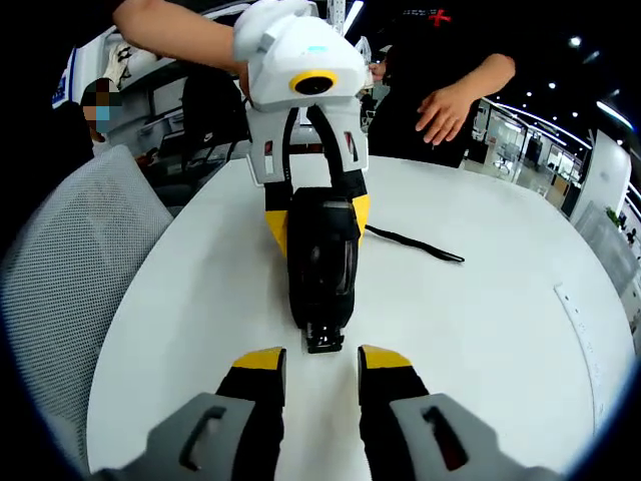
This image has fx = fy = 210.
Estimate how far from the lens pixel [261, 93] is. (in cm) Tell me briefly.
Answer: The distance from the camera to pixel [261, 93] is 10.3cm.
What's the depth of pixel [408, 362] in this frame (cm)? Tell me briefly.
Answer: The camera sees pixel [408, 362] at a depth of 8.4cm.
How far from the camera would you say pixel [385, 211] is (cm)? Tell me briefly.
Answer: The depth of pixel [385, 211] is 28.4cm.
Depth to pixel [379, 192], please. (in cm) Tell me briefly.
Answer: The distance from the camera to pixel [379, 192] is 32.7cm.
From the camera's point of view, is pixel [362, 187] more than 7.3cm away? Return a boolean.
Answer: True
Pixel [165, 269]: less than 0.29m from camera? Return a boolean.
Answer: True
